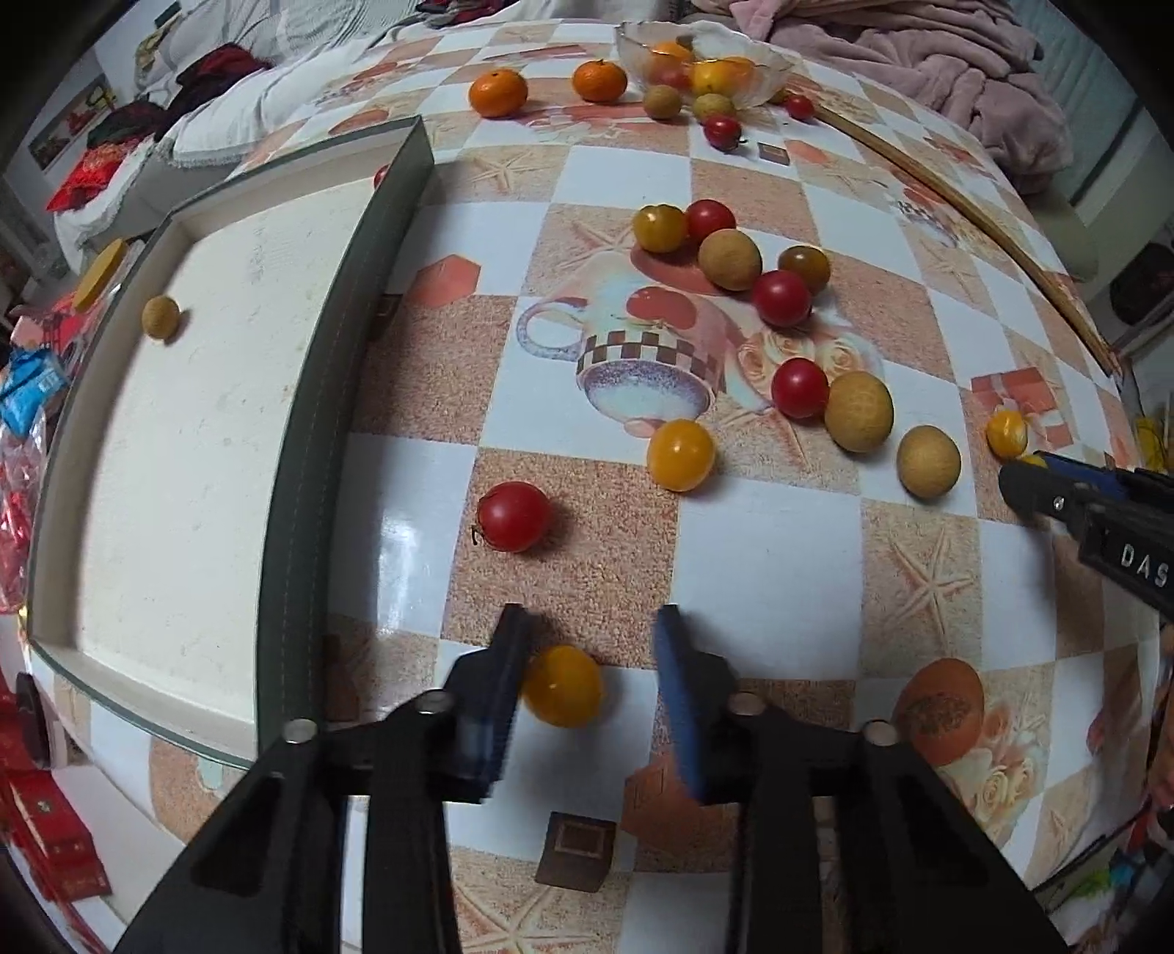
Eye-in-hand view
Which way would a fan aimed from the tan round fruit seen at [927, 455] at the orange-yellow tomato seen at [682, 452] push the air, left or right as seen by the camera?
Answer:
left
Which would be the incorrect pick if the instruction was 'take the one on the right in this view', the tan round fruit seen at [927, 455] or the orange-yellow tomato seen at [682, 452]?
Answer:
the orange-yellow tomato
